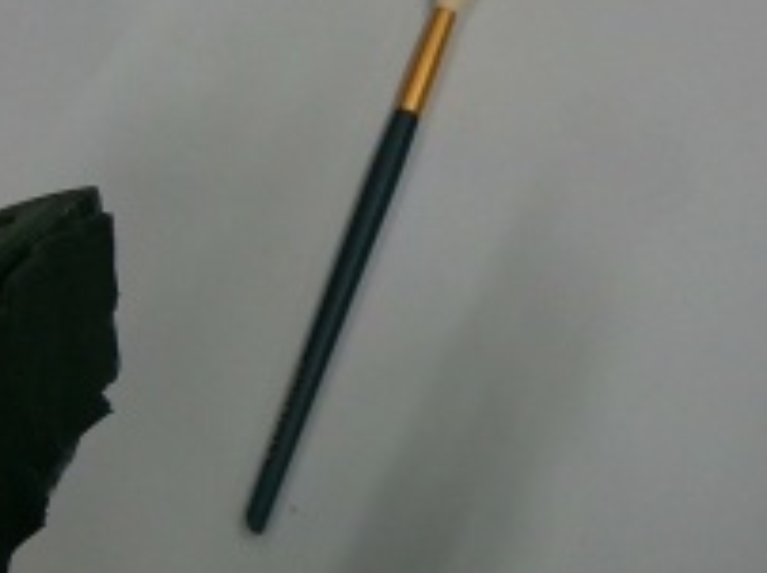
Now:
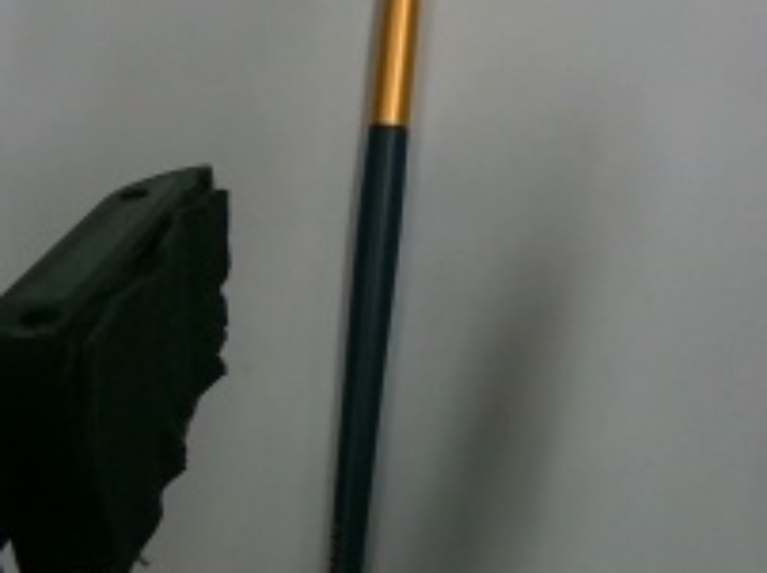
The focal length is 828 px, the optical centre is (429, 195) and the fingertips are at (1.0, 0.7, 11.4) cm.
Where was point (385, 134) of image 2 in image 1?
[403, 118]
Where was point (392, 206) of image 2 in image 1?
[397, 160]
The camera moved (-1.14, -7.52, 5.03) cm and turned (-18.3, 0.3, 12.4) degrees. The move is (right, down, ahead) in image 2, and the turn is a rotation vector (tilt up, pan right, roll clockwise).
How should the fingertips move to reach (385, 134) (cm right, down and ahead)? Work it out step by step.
Same point in image 1: (403, 118)
Lens distortion: small
Corrected for the turn = (403, 118) rotated by (18.3, -0.3, -12.4) degrees = (349, -156)
Disparity in y = -156 − 134 = -290 px
Pixels from centre = -156 − 195 = -351 px
Depth = (focal length × move down − pixels from centre × move ahead) ÷ disparity = (828 × (-7.52) − (-351) × 5.03) ÷ (-290) = (-6226.56 − (-1765.53)) ÷ (-290) = -4461.03 ÷ (-290) = 15.4 cm
Right of the camera = (x − centre x) × depth ÷ focal length = (385 − 429) × 15.4 ÷ 828 = -0.8 cm
Down from the camera = (y − centre y) × depth ÷ focal length = (134 − 195) × 15.4 ÷ 828 = -1.1 cm
From the fingertips = (right, down, depth) − fingertips = (-0.8, -1.1, 15.4) − (1.0, 0.7, 11.4) = (-1.8, -1.8, 4.0) cm
If I closed now, would that point be between the fingertips? no
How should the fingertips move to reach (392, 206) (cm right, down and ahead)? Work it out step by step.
Same point in image 1: (397, 160)
Lens distortion: small
Corrected for the turn = (397, 160) rotated by (18.3, -0.3, -12.4) degrees = (353, -107)
Disparity in y = -107 − 206 = -313 px
Pixels from centre = -107 − 195 = -302 px
Depth = (focal length × move down − pixels from centre × move ahead) ÷ disparity = (828 × (-7.52) − (-302) × 5.03) ÷ (-313) = (-6226.56 − (-1519.06)) ÷ (-313) = -4707.5 ÷ (-313) = 15.0 cm
Right of the camera = (x − centre x) × depth ÷ focal length = (392 − 429) × 15.0 ÷ 828 = -0.7 cm
Down from the camera = (y − centre y) × depth ÷ focal length = (206 − 195) × 15.0 ÷ 828 = 0.2 cm
From the fingertips = (right, down, depth) − fingertips = (-0.7, 0.2, 15.0) − (1.0, 0.7, 11.4) = (-1.7, -0.5, 3.6) cm
If I closed now, would that point be between the fingertips? no
